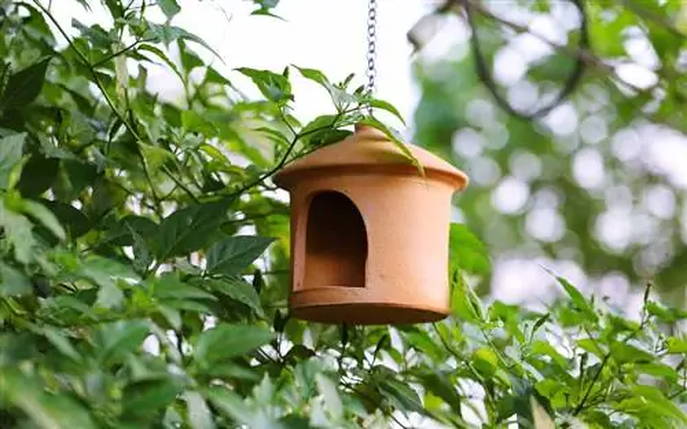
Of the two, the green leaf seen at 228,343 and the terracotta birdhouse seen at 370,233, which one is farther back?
The terracotta birdhouse
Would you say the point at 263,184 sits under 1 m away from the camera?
No
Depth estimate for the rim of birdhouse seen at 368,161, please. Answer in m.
About 1.67 m
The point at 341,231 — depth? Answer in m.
About 1.86 m
